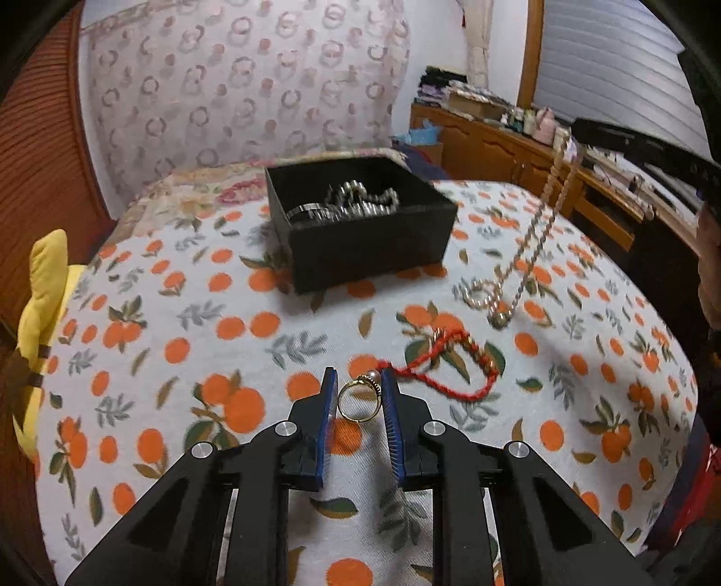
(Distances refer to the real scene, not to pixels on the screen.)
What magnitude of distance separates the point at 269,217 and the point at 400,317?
0.179m

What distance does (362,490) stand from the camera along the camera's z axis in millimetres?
112

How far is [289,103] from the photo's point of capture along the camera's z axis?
1.495 m

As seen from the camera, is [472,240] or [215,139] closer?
[472,240]

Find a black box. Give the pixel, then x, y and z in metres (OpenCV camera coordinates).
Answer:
[360,221], at (0.000, -0.053, 0.168)

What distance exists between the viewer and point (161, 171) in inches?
55.46

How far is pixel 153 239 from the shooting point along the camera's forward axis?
0.242 m

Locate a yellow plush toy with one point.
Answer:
(40,297)

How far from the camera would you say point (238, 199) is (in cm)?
90.0

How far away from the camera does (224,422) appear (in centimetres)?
12.8

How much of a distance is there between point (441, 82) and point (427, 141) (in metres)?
0.549

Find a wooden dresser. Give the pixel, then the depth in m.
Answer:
(517, 153), 1.162 m

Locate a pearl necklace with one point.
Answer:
[532, 226]

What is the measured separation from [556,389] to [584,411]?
0.031m

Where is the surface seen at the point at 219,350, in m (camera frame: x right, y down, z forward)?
(-0.089, 0.028, 0.159)

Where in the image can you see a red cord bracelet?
(444, 368)

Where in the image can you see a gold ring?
(358, 400)

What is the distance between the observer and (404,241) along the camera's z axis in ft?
0.640

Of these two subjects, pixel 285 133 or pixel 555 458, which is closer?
pixel 555 458

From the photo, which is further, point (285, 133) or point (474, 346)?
point (285, 133)

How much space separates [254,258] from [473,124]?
1.776m

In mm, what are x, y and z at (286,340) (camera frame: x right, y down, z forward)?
(-46, 21, 169)

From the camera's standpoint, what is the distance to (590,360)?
16.6 cm
